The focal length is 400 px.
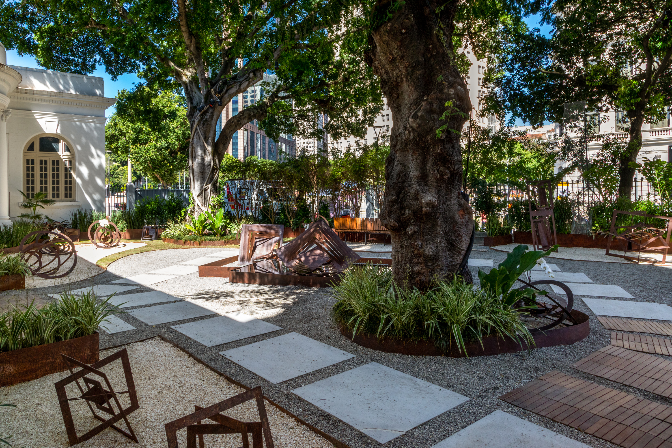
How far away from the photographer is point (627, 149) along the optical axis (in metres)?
12.4

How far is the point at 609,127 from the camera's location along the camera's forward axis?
26.8m

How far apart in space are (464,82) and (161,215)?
13945 millimetres

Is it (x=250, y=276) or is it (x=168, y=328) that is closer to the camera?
(x=168, y=328)

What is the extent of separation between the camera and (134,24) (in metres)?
11.8

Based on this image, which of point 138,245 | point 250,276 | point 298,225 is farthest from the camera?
point 298,225

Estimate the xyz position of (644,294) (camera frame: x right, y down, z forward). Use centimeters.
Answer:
(447, 102, 575)

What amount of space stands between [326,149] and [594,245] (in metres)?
11.2

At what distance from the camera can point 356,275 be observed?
4672mm

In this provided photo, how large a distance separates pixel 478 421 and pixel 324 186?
12435 mm

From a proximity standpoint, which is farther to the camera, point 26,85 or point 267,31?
point 26,85

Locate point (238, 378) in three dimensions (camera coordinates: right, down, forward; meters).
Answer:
(-0.76, 1.20, 3.09)

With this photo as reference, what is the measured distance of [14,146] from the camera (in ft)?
46.7

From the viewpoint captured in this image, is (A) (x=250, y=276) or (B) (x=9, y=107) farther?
(B) (x=9, y=107)

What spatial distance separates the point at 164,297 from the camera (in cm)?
589

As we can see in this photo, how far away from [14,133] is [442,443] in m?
17.7

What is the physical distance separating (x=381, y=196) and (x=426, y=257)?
9722 mm

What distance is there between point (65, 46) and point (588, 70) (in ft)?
59.3

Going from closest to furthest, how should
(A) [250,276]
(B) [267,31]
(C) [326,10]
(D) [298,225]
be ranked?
(C) [326,10] < (A) [250,276] < (B) [267,31] < (D) [298,225]

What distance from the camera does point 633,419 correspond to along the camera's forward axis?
2.40 m

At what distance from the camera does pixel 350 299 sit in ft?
13.6

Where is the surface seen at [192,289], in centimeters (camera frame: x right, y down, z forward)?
(-235, 106, 646)

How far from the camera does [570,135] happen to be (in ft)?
45.9
